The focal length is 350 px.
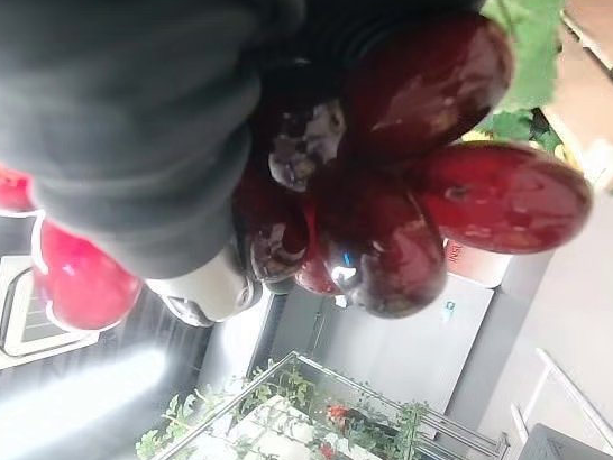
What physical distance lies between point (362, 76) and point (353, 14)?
1.4cm

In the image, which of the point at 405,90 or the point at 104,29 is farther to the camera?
the point at 405,90

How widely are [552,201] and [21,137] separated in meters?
0.117

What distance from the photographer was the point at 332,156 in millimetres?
97

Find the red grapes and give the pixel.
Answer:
(420, 183)

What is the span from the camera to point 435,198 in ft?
0.339

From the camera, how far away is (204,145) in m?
0.071

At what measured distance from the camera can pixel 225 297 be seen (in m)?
0.103

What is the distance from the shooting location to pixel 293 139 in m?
0.094

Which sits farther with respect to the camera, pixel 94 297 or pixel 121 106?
pixel 94 297

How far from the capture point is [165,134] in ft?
0.208

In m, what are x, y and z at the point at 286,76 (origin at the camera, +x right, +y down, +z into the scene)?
(-0.005, -0.041, 0.098)

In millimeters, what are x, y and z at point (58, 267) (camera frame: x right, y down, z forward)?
(-83, 12, 112)

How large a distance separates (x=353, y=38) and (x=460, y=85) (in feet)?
0.096

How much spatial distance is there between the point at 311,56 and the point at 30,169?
0.072m

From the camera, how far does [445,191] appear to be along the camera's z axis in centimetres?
10.2

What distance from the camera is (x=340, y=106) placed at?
3.72 inches
